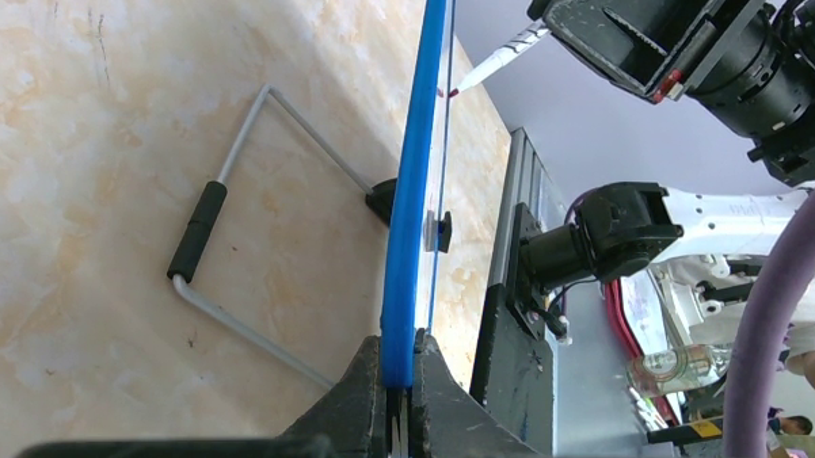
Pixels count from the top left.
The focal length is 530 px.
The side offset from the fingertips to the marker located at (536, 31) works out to 7.6 centimetres to the right.
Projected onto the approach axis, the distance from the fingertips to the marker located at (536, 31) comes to 22.1 centimetres.
